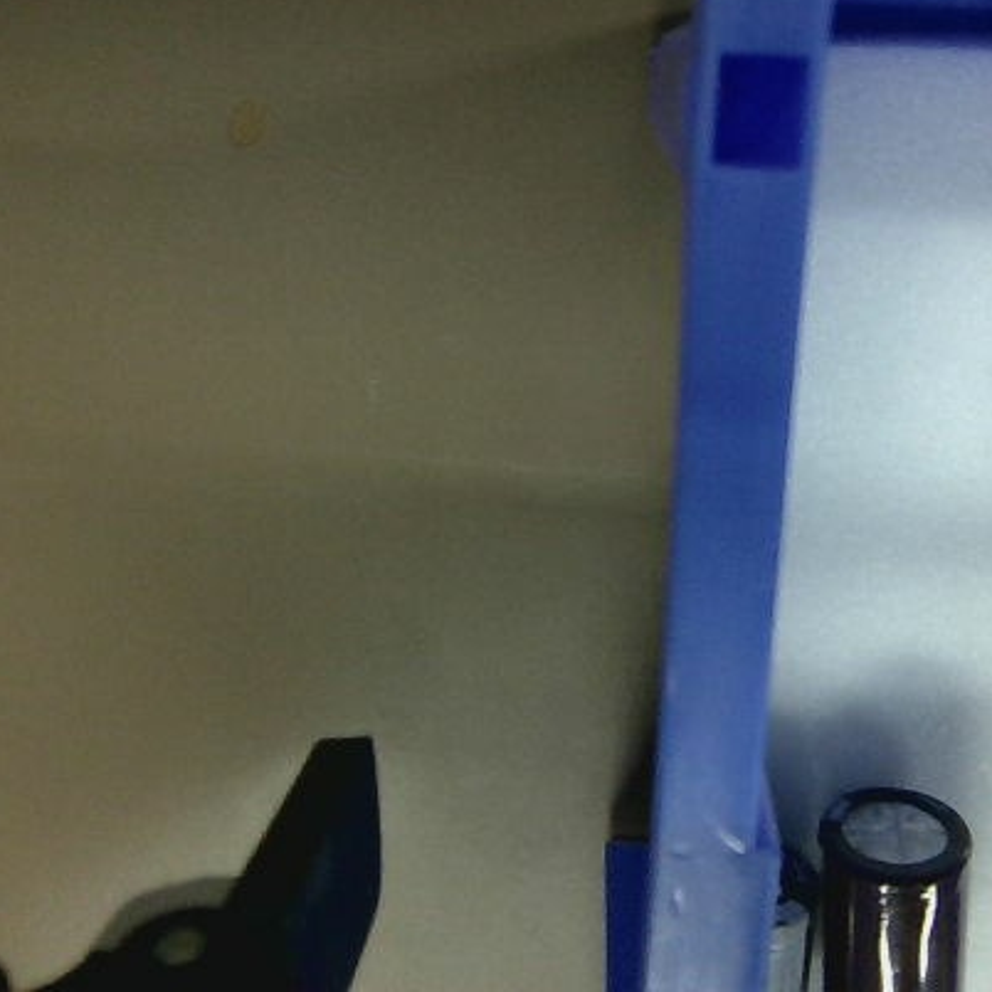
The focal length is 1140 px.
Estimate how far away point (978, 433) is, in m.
0.230
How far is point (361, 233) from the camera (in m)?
0.240
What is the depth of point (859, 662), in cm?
24.3
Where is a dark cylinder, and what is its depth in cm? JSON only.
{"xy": [892, 882], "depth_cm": 21.8}
